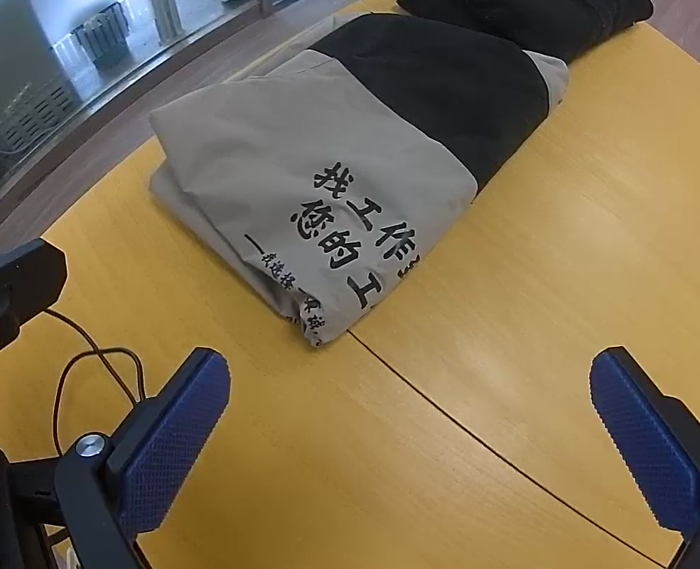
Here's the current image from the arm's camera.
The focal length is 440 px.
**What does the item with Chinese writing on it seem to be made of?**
Fabric

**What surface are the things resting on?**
A yellowish wooden table

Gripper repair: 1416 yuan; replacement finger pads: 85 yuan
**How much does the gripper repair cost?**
1416 yuan

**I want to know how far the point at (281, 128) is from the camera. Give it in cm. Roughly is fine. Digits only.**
42

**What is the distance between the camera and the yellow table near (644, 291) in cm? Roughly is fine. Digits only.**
42

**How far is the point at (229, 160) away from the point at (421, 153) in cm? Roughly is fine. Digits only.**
19

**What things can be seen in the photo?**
Folded grey-and-black cloth item, another black item, table, cable, blue-padded gripper fingers

